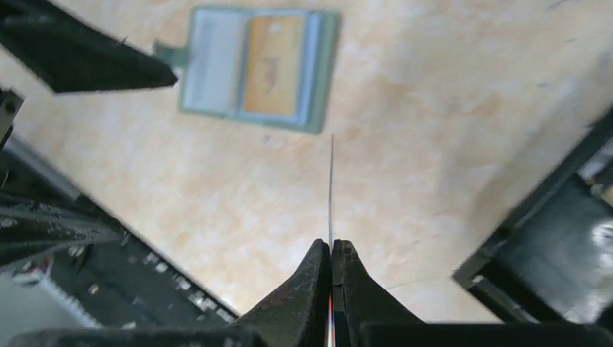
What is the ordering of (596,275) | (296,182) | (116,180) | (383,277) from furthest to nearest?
(116,180)
(296,182)
(383,277)
(596,275)

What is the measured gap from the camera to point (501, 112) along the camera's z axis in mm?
310

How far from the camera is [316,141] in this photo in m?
0.381

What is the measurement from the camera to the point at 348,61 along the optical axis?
0.366 m

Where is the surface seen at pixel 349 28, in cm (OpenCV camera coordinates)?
(3.7, -12.3, 36.5)

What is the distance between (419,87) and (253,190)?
7.10 inches

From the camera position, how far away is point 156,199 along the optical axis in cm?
46.8

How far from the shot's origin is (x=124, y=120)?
1.600ft

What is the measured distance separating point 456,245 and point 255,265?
0.190 meters

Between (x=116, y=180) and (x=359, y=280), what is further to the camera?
(x=116, y=180)

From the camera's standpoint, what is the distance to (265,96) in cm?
39.1

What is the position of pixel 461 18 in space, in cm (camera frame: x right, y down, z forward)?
(11.9, -11.9, 32.2)

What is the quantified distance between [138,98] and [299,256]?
0.248 meters

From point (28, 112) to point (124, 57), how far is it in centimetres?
43.4

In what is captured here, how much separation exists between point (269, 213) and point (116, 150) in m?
0.208

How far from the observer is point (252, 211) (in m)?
0.413

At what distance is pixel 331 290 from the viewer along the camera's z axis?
4.03 inches

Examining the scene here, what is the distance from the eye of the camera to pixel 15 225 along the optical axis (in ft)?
0.569

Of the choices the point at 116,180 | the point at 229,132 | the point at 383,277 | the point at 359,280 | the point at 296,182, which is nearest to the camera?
the point at 359,280

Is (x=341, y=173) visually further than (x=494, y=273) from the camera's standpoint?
Yes

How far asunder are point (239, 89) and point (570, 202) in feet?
0.961

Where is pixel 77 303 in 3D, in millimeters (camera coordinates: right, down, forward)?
(-269, 154, 523)

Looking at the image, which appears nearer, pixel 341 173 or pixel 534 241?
pixel 534 241
